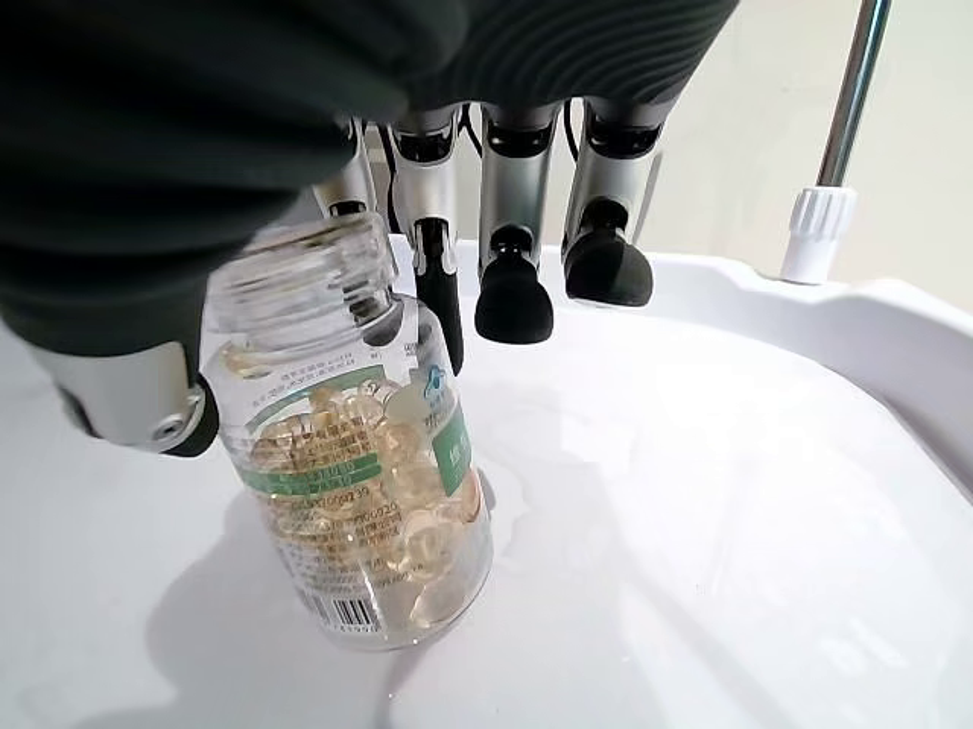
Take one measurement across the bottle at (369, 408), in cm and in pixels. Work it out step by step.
Real size ≈ 4.4 cm
Edge pixels: (236, 471), (453, 369)
Size in the image = √((453 − 236)² + (471 − 369)²) = 240 px
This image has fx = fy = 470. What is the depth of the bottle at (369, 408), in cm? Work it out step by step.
Depth = focal length × real size ÷ size in the image = 470 × 4.4 ÷ 240 = 8.6 cm
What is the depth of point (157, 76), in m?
0.03
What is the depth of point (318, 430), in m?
0.08
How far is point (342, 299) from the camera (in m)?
0.08
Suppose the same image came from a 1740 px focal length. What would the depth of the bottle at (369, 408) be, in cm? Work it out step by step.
Depth = focal length × real size ÷ size in the image = 1740 × 4.4 ÷ 240 = 31.9 cm
